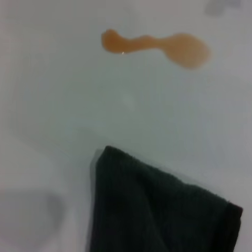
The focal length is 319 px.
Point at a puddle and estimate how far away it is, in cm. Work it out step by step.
Pixel: (158, 47)
Endpoints: (102, 33), (209, 55)
Apparent size = sqrt((209 - 102)^2 + (55 - 33)^2) = 109 px
Actual size ≈ 9.2 cm
Distance = focal length * actual size / apparent size = 319 * 9.2 / 109 = 26.9 cm
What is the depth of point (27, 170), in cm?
20.1
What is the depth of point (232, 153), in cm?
23.8
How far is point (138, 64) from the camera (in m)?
0.248
